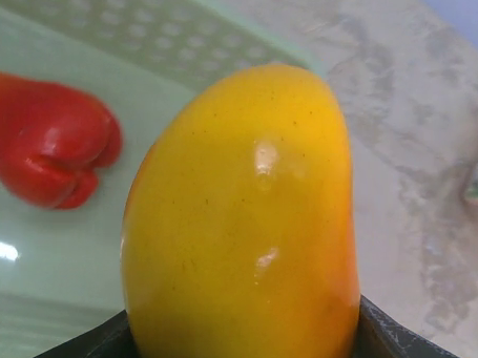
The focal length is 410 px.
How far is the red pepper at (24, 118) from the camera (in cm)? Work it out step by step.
Actual size ~ 5.4 cm
Edge pixels: (8, 190), (33, 79)
Size in pixels = sqrt((33 - 8)**2 + (190 - 79)**2) = 114 px
Depth = focal length * actual size / size in pixels = 410 * 5.4 / 114 = 19.4 cm
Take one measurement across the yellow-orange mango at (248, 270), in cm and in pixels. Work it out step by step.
Actual size ~ 5.9 cm
Edge pixels: (122, 278), (356, 264)
Size in pixels = sqrt((356 - 122)**2 + (278 - 264)**2) = 234 px
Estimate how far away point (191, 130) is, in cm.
9.1
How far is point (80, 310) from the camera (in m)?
0.237
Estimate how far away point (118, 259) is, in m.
0.249
